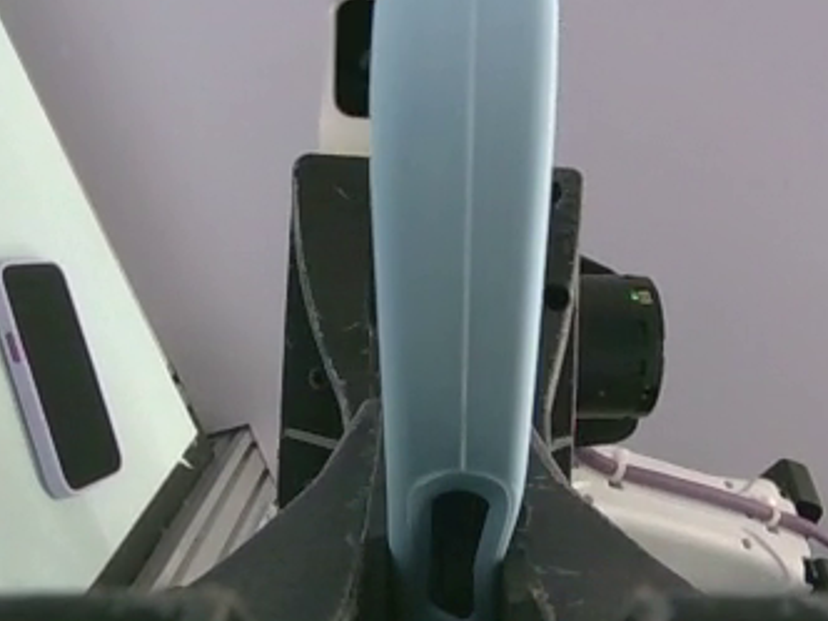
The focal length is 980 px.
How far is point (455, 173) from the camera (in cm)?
7.0
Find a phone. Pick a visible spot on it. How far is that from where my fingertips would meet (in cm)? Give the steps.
Where the fingertips would meet: pixel (445, 423), depth ≈ 14.9 cm
Phone: pixel (58, 397), depth ≈ 60.8 cm
Ahead = object depth - fingertip depth = 60.8 - 14.9 = 45.9 cm
Right of the fingertips ≈ -24.8 cm
Down from the fingertips ≈ 3.9 cm
Straight-line distance = √(ahead² + right² + down²) = √(45.9² + (-24.8)² + 3.9²) = 52.3 cm
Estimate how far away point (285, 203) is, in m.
0.799
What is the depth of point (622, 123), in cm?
76.1
